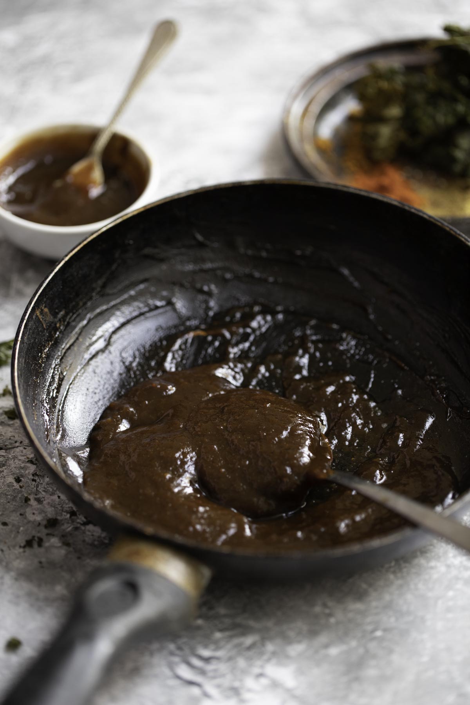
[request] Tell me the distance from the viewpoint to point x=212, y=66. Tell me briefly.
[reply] From the viewpoint of this photo, point x=212, y=66 is 70.2 cm away.
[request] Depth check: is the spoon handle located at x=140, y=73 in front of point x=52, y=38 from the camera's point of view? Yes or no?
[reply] yes
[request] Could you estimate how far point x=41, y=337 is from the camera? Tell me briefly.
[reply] The distance between the lens and point x=41, y=337 is 47.1 cm.
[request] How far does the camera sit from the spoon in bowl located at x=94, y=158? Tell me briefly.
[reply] Looking through the camera, the spoon in bowl located at x=94, y=158 is about 57.1 cm away.
